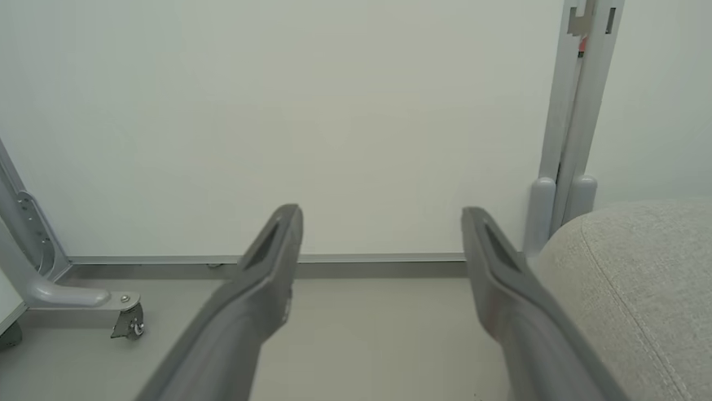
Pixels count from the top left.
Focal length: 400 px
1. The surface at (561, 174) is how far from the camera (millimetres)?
664 mm
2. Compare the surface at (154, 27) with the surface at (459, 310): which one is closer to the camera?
the surface at (154, 27)
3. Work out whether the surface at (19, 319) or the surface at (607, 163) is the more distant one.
the surface at (19, 319)
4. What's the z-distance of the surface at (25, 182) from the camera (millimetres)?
764 mm
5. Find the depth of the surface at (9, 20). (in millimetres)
603 mm
